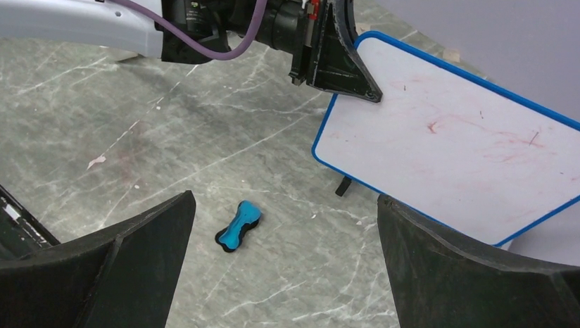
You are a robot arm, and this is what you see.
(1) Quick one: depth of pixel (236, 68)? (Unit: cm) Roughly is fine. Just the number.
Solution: 57
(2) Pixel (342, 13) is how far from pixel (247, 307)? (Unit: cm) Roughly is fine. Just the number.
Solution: 41
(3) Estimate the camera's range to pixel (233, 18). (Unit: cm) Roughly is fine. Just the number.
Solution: 34
